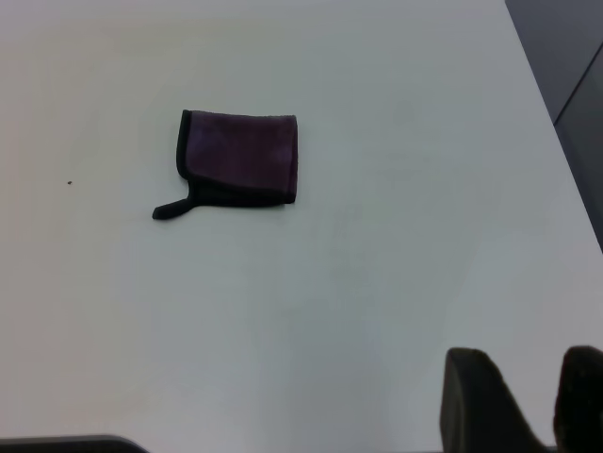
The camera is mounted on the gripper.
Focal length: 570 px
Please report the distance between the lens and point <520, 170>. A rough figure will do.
61 centimeters from the camera.

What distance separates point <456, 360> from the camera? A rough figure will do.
The camera is 12 centimeters from point <456, 360>.

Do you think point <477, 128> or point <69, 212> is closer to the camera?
That's point <69, 212>.

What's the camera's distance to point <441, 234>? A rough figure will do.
56 centimeters or so.

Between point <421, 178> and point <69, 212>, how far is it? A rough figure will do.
Straight line: 35 centimeters.

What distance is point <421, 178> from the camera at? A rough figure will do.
Maybe 59 centimeters.

